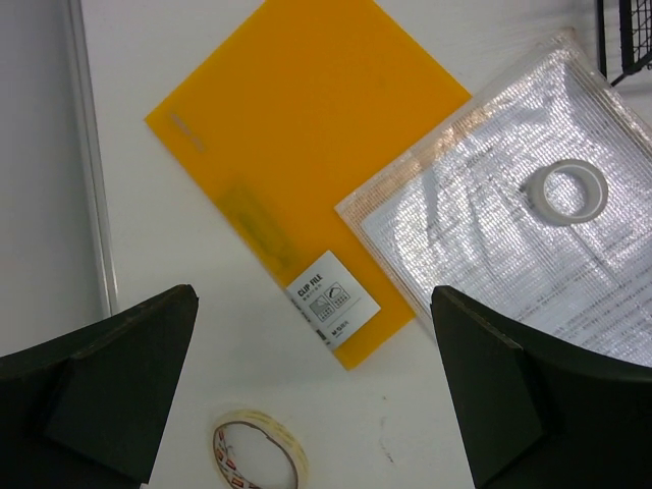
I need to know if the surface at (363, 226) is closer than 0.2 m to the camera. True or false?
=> False.
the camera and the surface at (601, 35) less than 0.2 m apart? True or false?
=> False.
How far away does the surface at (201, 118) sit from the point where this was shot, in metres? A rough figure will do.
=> I'd say 0.40 m.
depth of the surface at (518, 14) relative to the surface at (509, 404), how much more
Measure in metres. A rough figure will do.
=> Roughly 0.25 m farther from the camera.
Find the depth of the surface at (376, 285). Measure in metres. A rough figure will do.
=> 0.36 m, roughly.
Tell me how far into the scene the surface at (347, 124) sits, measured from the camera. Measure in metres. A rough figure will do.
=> Depth: 0.36 m.
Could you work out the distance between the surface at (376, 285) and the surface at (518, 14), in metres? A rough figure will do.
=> roughly 0.26 m
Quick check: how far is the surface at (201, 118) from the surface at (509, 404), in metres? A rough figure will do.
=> I get 0.39 m.
